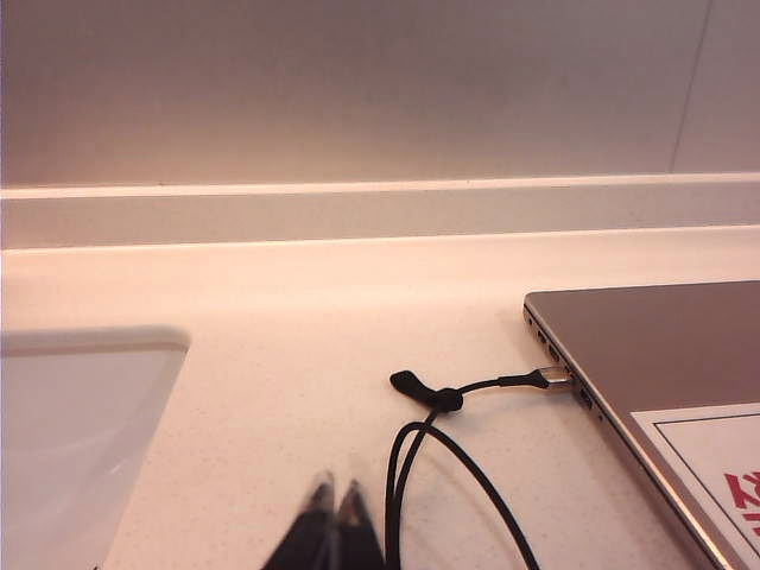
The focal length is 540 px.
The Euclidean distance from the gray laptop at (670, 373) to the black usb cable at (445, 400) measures 5in.
